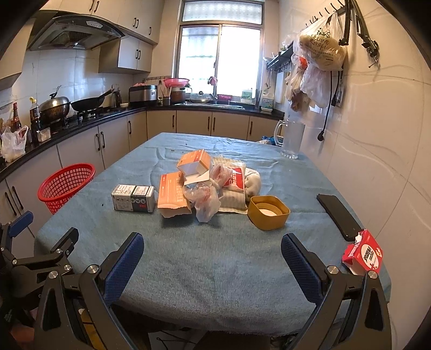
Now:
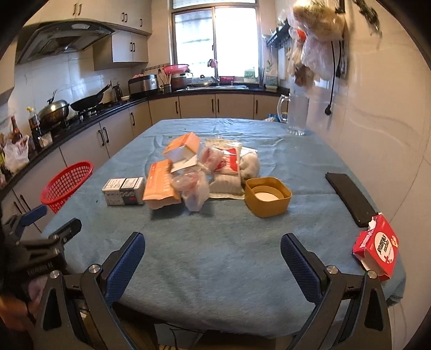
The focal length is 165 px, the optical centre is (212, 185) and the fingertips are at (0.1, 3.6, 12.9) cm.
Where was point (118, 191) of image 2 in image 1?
[129, 197]
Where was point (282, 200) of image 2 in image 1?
[282, 215]
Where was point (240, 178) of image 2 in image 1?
[245, 195]
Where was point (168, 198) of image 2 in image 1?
[182, 208]
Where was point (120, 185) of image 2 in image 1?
[131, 192]
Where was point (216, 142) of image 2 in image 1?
[223, 161]
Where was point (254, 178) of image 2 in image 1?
[257, 196]
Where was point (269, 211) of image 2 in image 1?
[270, 225]
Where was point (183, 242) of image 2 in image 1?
[195, 250]
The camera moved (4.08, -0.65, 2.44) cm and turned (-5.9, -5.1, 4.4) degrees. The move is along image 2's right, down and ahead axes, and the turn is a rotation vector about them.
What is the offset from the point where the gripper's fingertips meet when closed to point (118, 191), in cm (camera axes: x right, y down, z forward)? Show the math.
Match in image 1: (129, 197)
Lens distortion: too large to triangulate
Depth ≈ 24.9 cm
Right of the camera ≈ -15.9 cm
Down from the camera ≈ 0.9 cm
From the fingertips = (right, down, depth) - fingertips = (-15.9, 0.9, 24.9) - (0.1, 3.6, 12.9) = (-16.0, -2.7, 12.0) cm
Between the fingers? no
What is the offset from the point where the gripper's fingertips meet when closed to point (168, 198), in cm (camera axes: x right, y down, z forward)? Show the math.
Match in image 1: (182, 208)
Lens distortion: small
Corrected for the turn = (182, 208) rotated by (5.9, 5.1, -4.4) degrees = (198, 192)
Parallax in x = 198 - 168 = 30 px
Pixels from centre = 198 - 212 = -14 px
Depth = (focal length * move right - pixels from centre * move ahead) / parallax = (165 * 4.08 - (-14) * 2.44) / 30 = (673.2 - (-34.16)) / 30 = 707.36 / 30 = 23.6 cm
Right of the camera = (x - centre x) * depth / focal length = (168 - 212) * 23.6 / 165 = -6.3 cm
Down from the camera = (y - centre y) * depth / focal length = (198 - 185) * 23.6 / 165 = 1.9 cm
From the fingertips = (right, down, depth) - fingertips = (-6.3, 1.9, 23.6) - (0.1, 3.6, 12.9) = (-6.4, -1.7, 10.7) cm
Between the fingers? no
